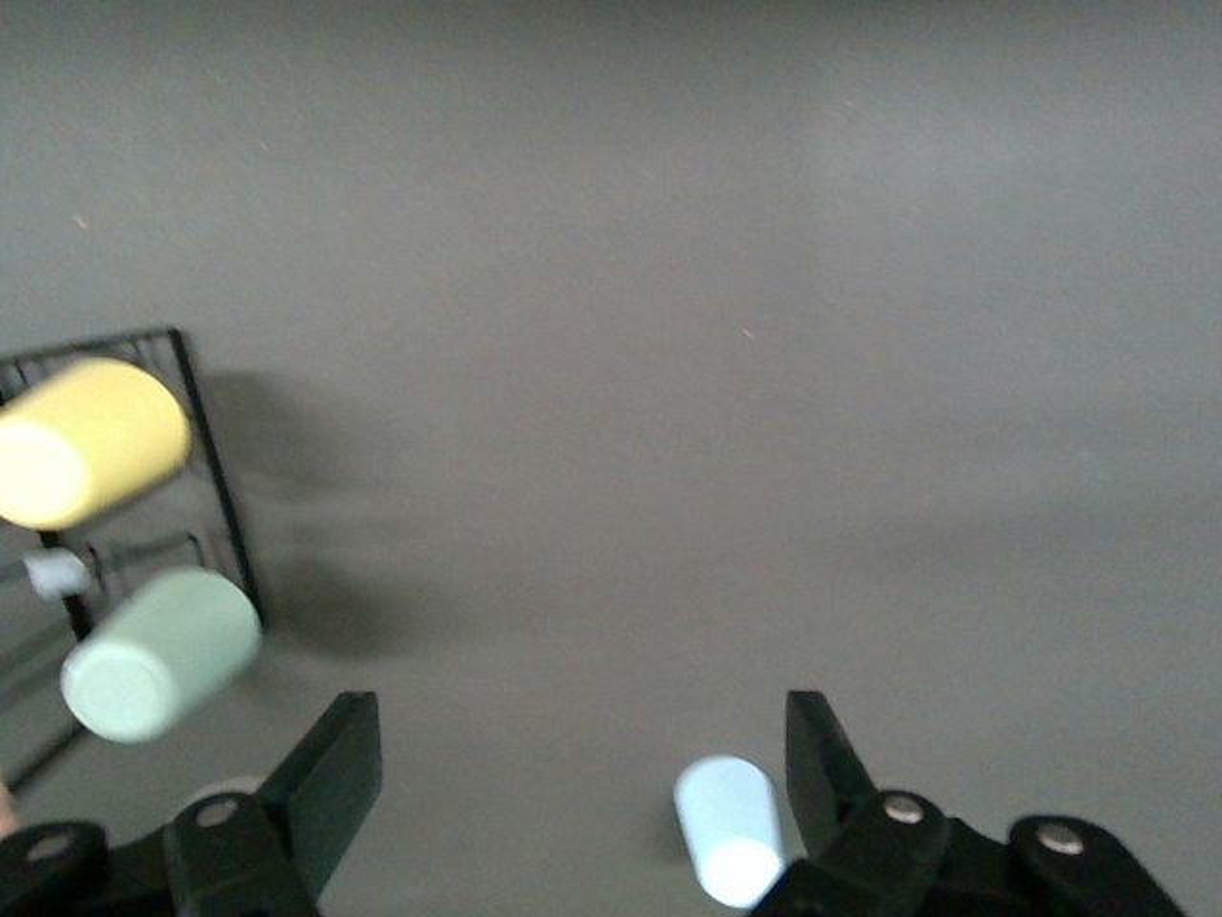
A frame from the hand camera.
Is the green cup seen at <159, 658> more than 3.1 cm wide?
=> Yep.
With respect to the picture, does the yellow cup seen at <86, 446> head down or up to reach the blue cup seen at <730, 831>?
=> Down.
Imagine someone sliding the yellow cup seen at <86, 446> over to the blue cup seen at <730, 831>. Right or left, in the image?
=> Right.
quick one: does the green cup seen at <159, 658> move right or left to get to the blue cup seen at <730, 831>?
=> Right.
